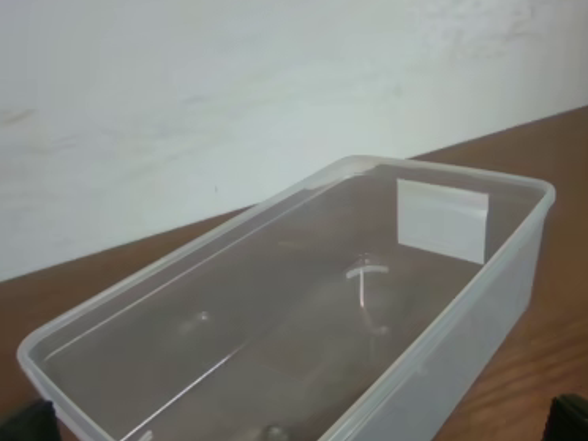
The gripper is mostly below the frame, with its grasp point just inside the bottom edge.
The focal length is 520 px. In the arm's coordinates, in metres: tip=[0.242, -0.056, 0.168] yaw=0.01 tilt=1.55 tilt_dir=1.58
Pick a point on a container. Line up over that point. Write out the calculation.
Container: at (256, 376)
Going straight down, the gripper lands: below the picture
Error right in the picture ≈ -0.061 m
Error up in the picture ≈ 0.222 m
Picture right, in the arm's axes = (cos(yaw), sin(yaw)) = (cos(0.01), sin(0.01)) = (1.000, 0.010)
Picture up, in the arm's axes = (-sin(yaw), cos(yaw)) = (-0.010, 1.000)
Move = error right * picture right + error up * picture up = -0.061 * (1.000, 0.010) + 0.222 * (-0.010, 1.000) = (-0.063, 0.221) m
Goal = tip + move = (0.242, -0.056) + (-0.063, 0.221) = (0.179, 0.165) m
Distance to move = sqrt((-0.063)^2 + 0.221^2) = 0.230 m
Lined up to begin with (within 0.02 m)? 0.230 >= 0.02, so no
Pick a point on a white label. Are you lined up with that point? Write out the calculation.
White label: at (441, 211)
Going straight down, the gripper lands: below the picture
Error right in the picture ≈ 0.098 m
Error up in the picture ≈ 0.319 m
Picture right, in the arm's axes = (cos(yaw), sin(yaw)) = (cos(0.01), sin(0.01)) = (1.000, 0.010)
Picture up, in the arm's axes = (-sin(yaw), cos(yaw)) = (-0.010, 1.000)
Move = error right * picture right + error up * picture up = 0.098 * (1.000, 0.010) + 0.319 * (-0.010, 1.000) = (0.095, 0.320) m
Goal = tip + move = (0.242, -0.056) + (0.095, 0.320) = (0.337, 0.264) m
Distance to move = sqrt(0.095^2 + 0.320^2) = 0.334 m
Lined up (within 0.02 m)? 0.334 >= 0.02, so no
